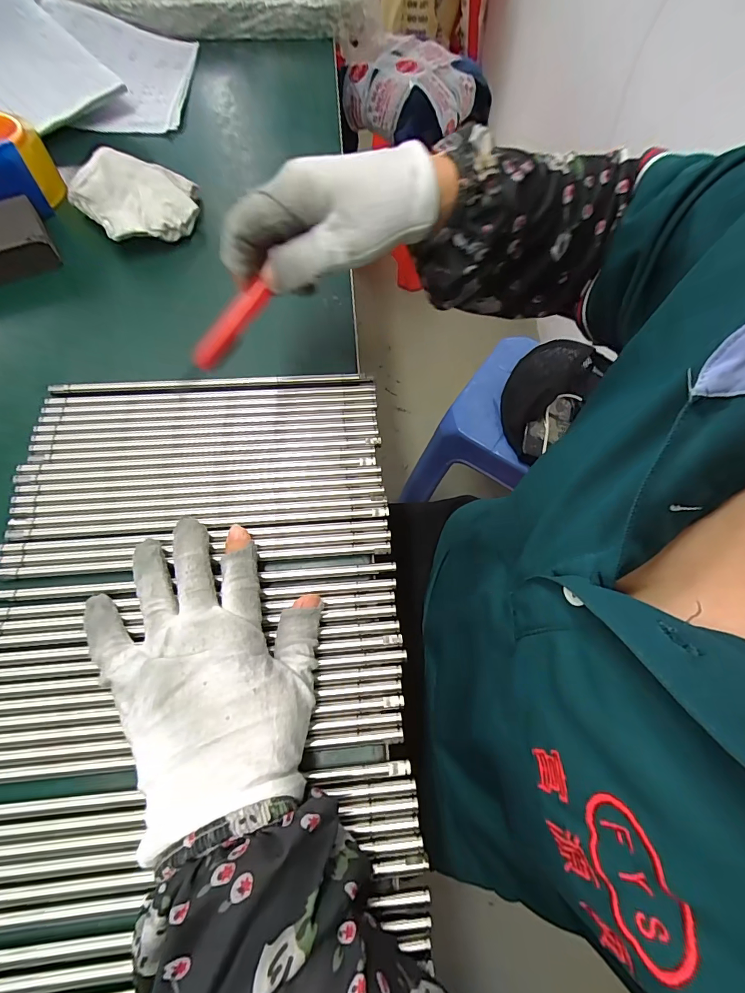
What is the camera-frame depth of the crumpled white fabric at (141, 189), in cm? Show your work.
Opposite edges: (65, 179), (195, 225)
True span parallel to the image plane ≈ 12.9 cm
Span in pixels = sqrt((195 - 65)^2 + (225 - 179)^2) = 138 px
Focal length ≈ 410 px
Distance = focal length * true span / span in pixels = 410 * 12.9 / 138 = 38.3 cm
